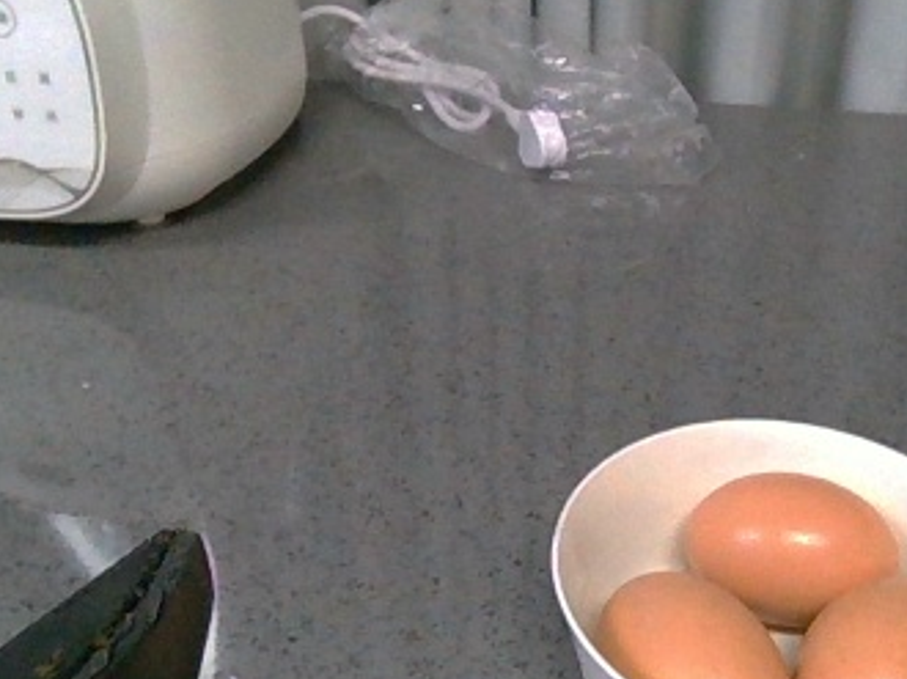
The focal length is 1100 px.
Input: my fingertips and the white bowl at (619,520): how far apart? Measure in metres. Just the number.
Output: 0.206
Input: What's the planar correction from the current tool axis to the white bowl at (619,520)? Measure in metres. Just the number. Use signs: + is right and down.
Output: (0.012, 0.129)
